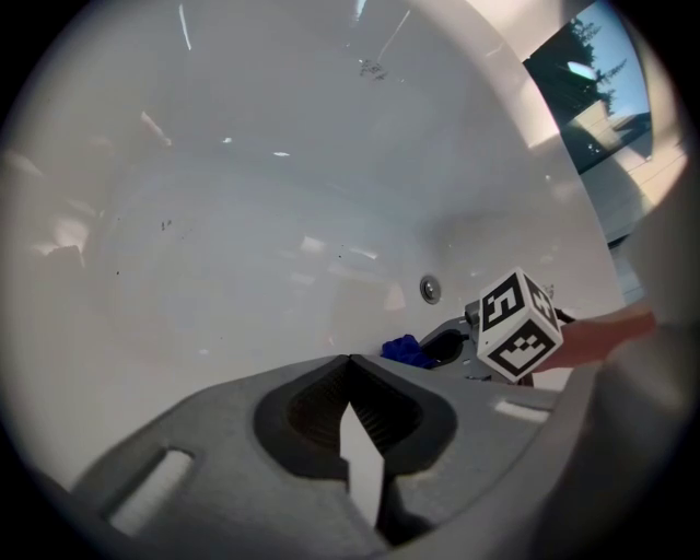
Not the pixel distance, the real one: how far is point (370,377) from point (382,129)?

14.4 inches.

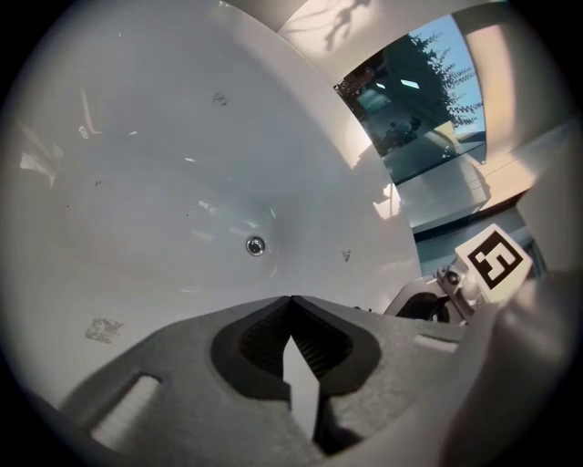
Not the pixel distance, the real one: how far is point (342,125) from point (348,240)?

13.4 inches.

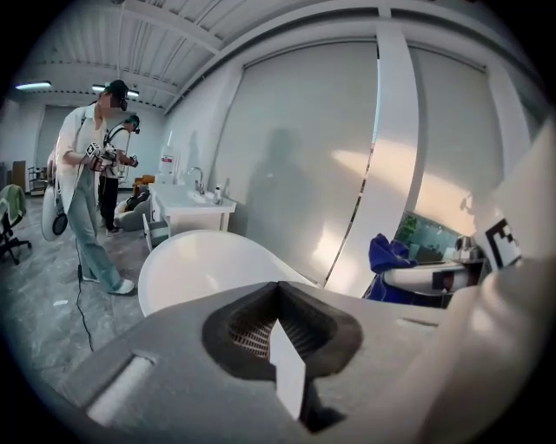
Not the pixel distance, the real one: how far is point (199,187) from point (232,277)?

35.1 inches.

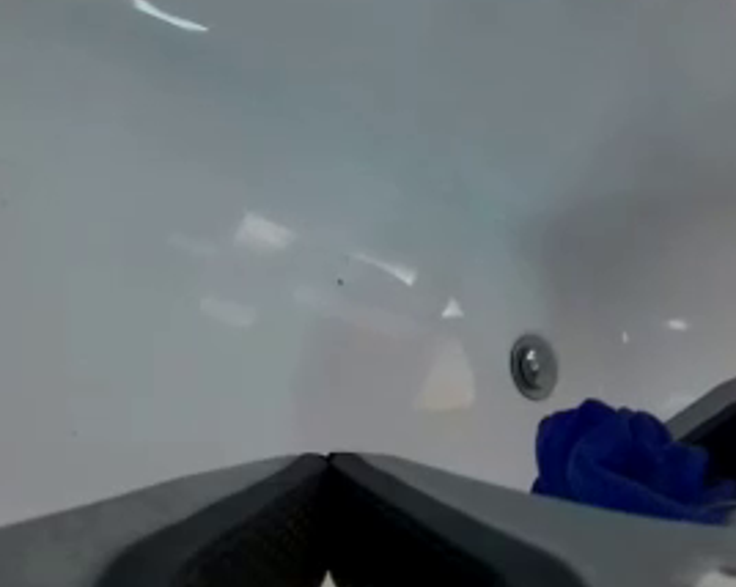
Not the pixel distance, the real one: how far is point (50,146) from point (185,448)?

9.8 inches.

